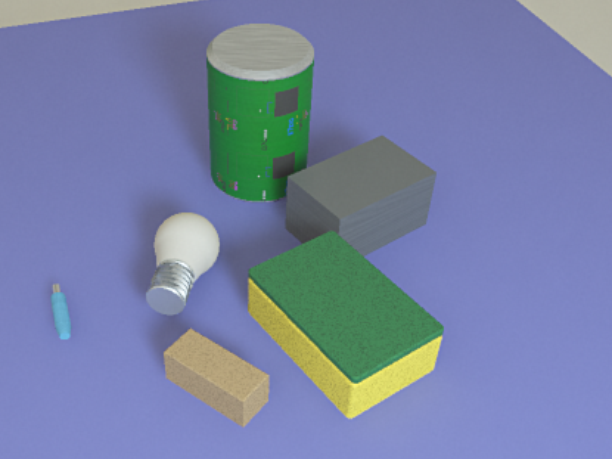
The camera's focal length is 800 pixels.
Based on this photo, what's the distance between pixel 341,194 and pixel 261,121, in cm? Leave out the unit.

7.4

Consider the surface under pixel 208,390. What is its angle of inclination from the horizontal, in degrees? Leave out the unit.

89

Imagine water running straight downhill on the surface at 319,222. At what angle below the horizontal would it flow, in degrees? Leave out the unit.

90

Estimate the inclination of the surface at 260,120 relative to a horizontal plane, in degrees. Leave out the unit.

90

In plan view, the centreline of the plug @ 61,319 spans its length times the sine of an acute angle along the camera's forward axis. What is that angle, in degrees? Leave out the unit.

70

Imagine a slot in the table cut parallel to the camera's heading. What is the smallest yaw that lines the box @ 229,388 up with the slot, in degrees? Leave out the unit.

58

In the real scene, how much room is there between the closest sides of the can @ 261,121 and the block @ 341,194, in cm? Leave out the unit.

2.4

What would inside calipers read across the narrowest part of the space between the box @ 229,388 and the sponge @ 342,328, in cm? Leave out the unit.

3.0

